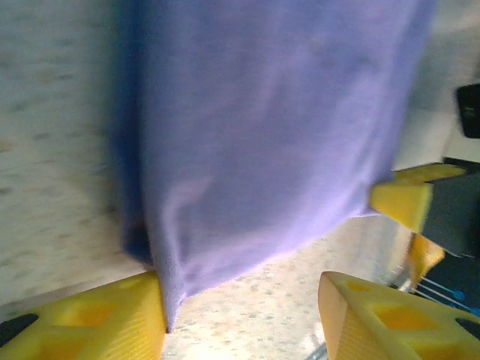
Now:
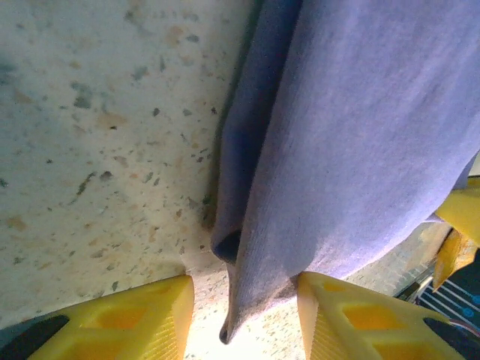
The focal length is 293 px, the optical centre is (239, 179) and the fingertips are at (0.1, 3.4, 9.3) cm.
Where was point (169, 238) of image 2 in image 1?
[80, 244]
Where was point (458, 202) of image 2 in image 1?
[395, 195]
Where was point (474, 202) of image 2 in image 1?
[407, 191]
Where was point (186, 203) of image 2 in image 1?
[91, 212]
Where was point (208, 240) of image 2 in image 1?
[118, 241]
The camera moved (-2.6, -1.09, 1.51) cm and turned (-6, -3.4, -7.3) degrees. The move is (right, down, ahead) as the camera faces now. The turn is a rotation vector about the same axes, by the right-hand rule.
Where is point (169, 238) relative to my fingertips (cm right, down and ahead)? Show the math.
In image 1: (80, 244)
Lens distortion: small
With the camera's turn undone = (80, 244) rotated by (6, 3.4, 7.3) degrees = (99, 192)
Parallax in x = 99 - 169 = -70 px
Pixels from centre = 99 - 239 = -140 px
Depth = (focal length * move right - pixels from centre * move ahead) / parallax = (293 * (-2.6) - (-140) * 1.51) / (-70) = (-761.8 - (-211.4)) / (-70) = -550.4 / (-70) = 7.9 cm
Right of the camera = (x - centre x) * depth / focal length = (169 - 239) * 7.9 / 293 = -1.9 cm
Down from the camera = (y - centre y) * depth / focal length = (238 - 179) * 7.9 / 293 = 1.6 cm
From the fingertips = (right, down, depth) - fingertips = (-1.9, 1.6, 7.9) - (0.1, 3.4, 9.3) = (-2.0, -1.8, -1.4) cm
Would closing now pinch that exact spot? no
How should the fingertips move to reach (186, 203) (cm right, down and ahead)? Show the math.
In image 1: (91, 212)
Lens distortion: small
With the camera's turn undone = (91, 212) rotated by (6, 3.4, 7.3) degrees = (112, 163)
Parallax in x = 112 - 186 = -74 px
Pixels from centre = 112 - 239 = -127 px
Depth = (focal length * move right - pixels from centre * move ahead) / parallax = (293 * (-2.6) - (-127) * 1.51) / (-74) = (-761.8 - (-191.77)) / (-74) = -570.03 / (-74) = 7.7 cm
Right of the camera = (x - centre x) * depth / focal length = (186 - 239) * 7.7 / 293 = -1.4 cm
Down from the camera = (y - centre y) * depth / focal length = (203 - 179) * 7.7 / 293 = 0.6 cm
From the fingertips = (right, down, depth) - fingertips = (-1.4, 0.6, 7.7) - (0.1, 3.4, 9.3) = (-1.5, -2.8, -1.6) cm
Would closing now pinch that exact spot? no
